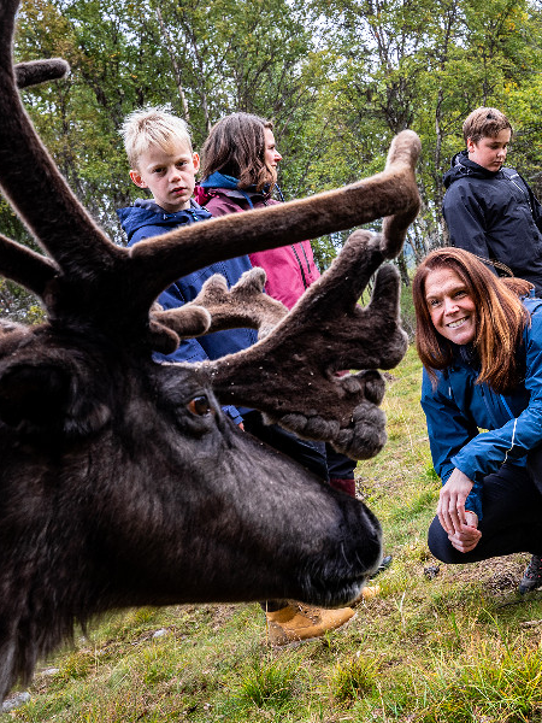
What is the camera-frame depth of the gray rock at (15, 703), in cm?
408.6
